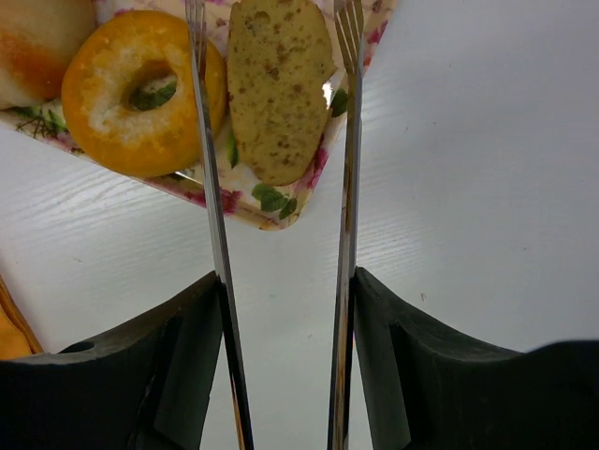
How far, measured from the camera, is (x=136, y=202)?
0.250 metres

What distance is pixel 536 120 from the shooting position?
0.255m

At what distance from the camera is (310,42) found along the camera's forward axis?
0.660 ft

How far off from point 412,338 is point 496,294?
245 mm

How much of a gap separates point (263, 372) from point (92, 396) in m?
0.248

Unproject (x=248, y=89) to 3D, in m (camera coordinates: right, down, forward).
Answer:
(-0.029, -0.077, 0.205)

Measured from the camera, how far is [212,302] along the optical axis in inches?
4.86

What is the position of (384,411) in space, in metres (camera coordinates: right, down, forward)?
(0.020, 0.045, 0.090)

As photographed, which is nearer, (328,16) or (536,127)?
(328,16)

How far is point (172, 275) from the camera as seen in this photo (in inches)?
10.38

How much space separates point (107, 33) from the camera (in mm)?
192

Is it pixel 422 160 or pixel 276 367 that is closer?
pixel 422 160

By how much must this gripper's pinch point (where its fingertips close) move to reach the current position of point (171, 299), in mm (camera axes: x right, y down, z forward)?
(-33, 2, -40)

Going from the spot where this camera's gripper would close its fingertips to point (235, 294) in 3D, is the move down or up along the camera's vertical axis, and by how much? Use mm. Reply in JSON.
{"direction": "down", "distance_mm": 30}

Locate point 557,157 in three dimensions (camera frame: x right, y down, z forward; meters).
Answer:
(0.183, -0.050, 0.262)

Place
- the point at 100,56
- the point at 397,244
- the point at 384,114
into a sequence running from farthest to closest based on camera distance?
the point at 397,244
the point at 384,114
the point at 100,56

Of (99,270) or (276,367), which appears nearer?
(99,270)

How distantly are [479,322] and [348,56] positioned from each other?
0.220 m

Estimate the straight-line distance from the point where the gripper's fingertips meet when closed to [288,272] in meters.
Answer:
0.120

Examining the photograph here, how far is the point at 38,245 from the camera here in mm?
253

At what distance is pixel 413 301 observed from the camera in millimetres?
280

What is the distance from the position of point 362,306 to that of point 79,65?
19.3cm

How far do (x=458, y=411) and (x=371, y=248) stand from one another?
0.217m

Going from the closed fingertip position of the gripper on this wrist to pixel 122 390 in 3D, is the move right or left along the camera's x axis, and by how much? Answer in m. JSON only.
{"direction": "left", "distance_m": 0.026}

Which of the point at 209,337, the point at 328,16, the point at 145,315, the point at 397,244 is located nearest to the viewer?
the point at 145,315

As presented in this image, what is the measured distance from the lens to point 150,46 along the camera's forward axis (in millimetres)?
193

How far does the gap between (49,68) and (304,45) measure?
139 millimetres
